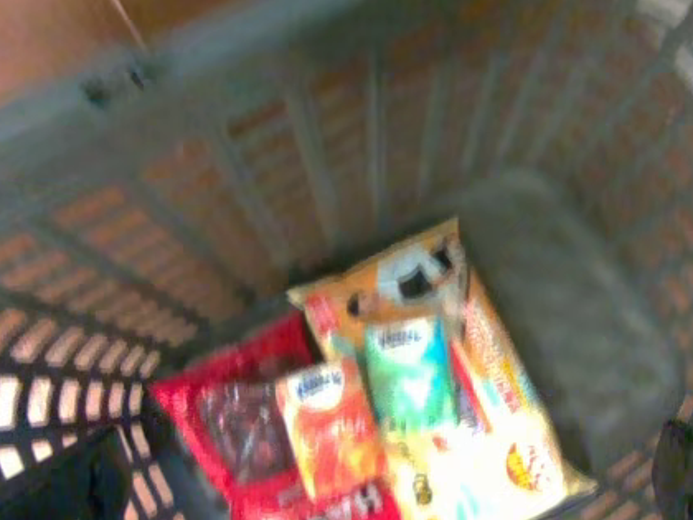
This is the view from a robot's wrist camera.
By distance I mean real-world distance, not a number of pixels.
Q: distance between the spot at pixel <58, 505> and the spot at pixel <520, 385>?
335 millimetres

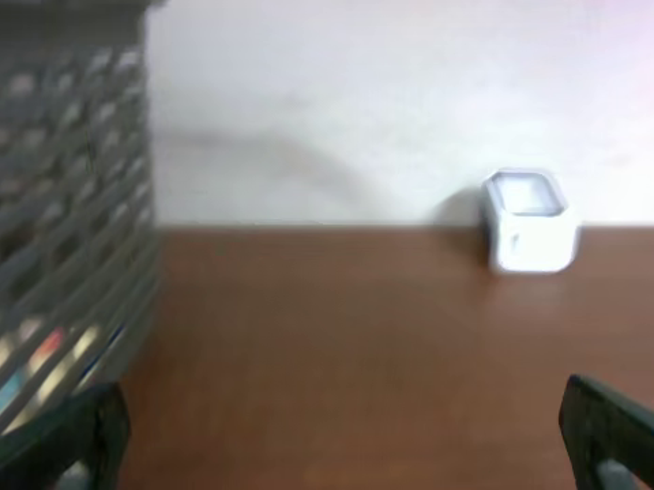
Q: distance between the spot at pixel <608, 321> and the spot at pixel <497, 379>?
151 millimetres

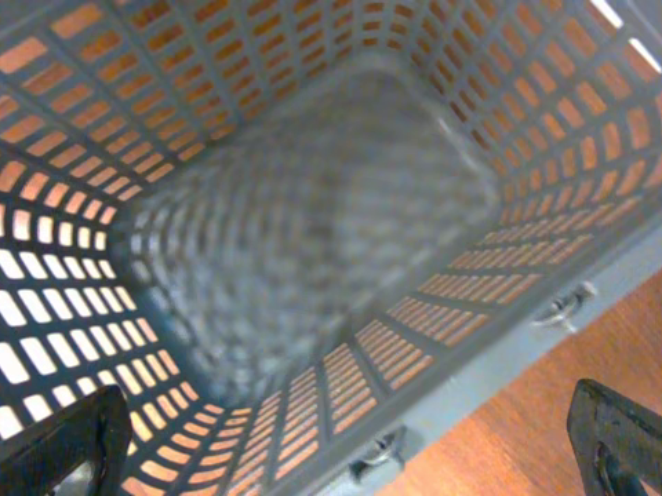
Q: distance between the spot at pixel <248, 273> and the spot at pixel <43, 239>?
172 millimetres

